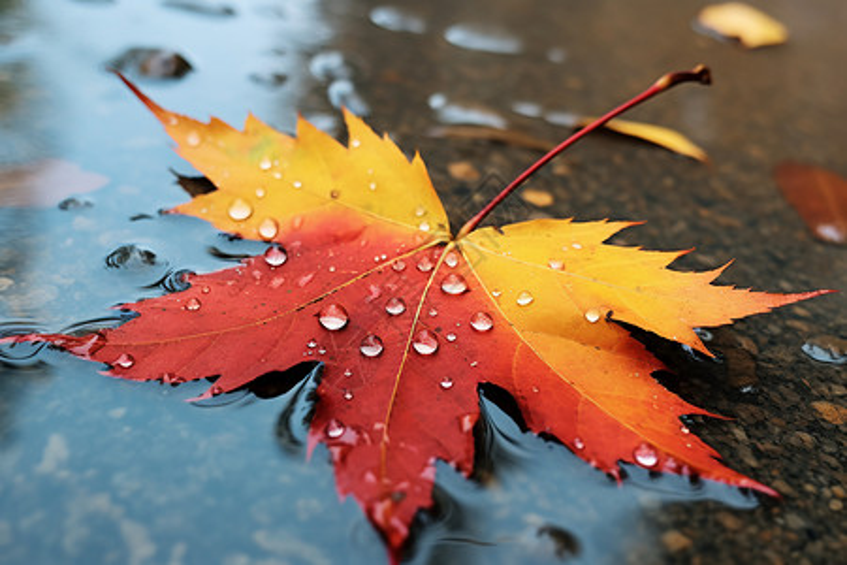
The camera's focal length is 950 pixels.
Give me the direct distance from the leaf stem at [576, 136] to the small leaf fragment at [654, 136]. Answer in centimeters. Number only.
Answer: 5.1
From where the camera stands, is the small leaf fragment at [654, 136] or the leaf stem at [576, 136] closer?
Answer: leaf stem
